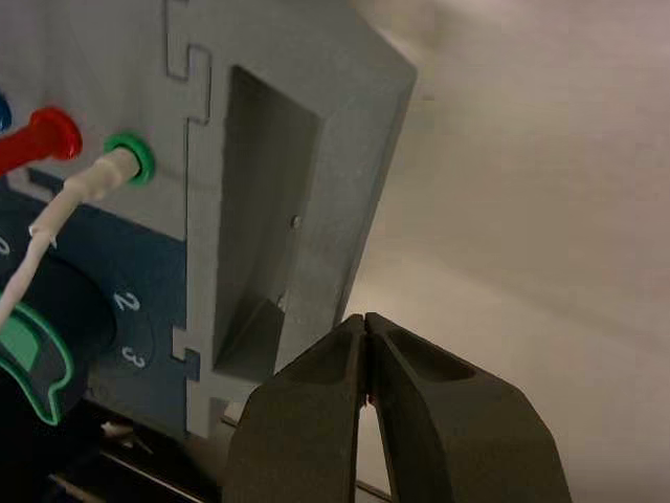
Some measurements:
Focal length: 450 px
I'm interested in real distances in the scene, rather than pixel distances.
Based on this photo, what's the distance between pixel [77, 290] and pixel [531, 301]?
18.6cm or so.
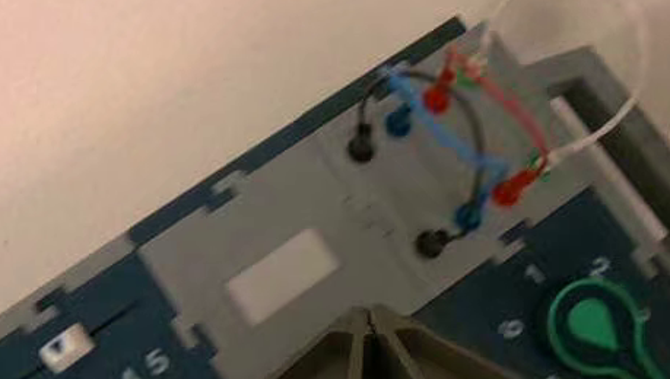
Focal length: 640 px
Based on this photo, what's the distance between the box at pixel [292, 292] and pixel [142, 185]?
15.1cm or so.
